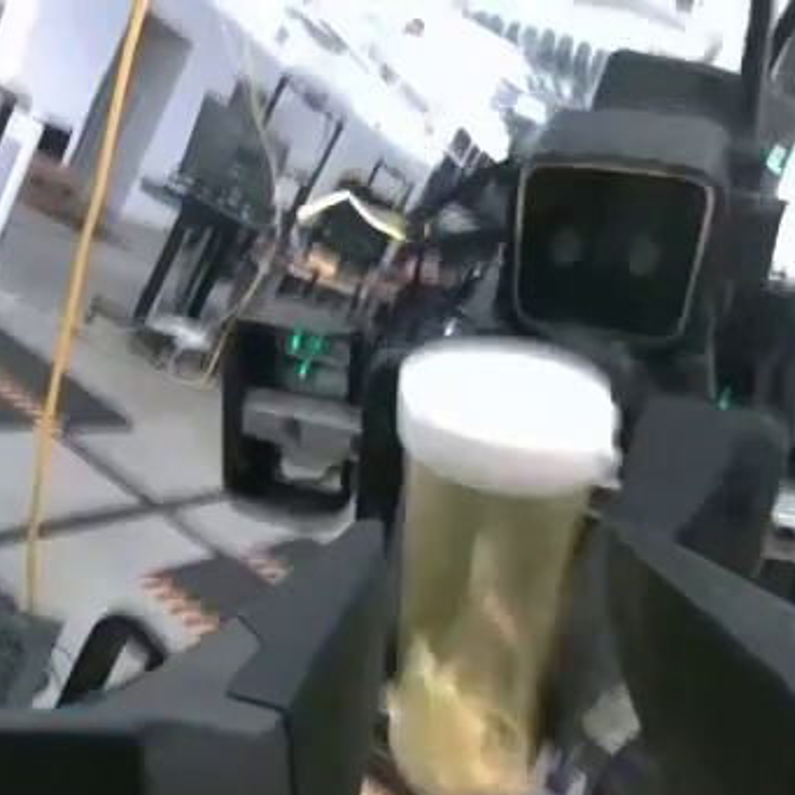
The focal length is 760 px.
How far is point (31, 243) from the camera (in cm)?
506.7
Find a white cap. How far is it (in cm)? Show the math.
Location: (504, 399)
Endpoints: (399, 417), (616, 417)
Apparent span = 616 − 399 = 217 px
Actual span ≈ 2.8 cm
Depth = focal length × actual span / apparent span = 760 × 2.8 / 217 = 9.8 cm
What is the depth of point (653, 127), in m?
0.18
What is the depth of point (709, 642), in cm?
7.4
